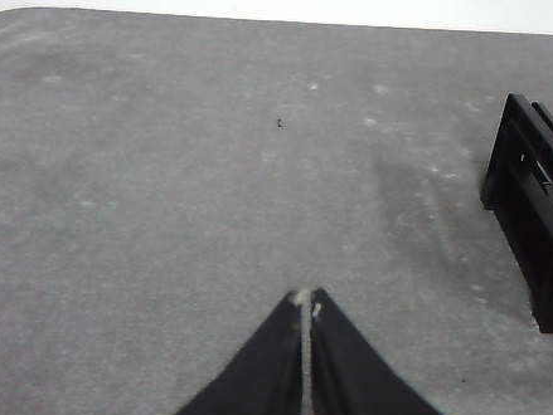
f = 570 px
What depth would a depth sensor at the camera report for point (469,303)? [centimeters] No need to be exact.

30 centimetres

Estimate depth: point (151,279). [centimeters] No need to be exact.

31 centimetres

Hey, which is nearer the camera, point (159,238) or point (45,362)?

point (45,362)

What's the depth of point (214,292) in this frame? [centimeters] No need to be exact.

31 centimetres

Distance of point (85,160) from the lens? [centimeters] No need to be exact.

41 centimetres

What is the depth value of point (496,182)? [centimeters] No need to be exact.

36 centimetres

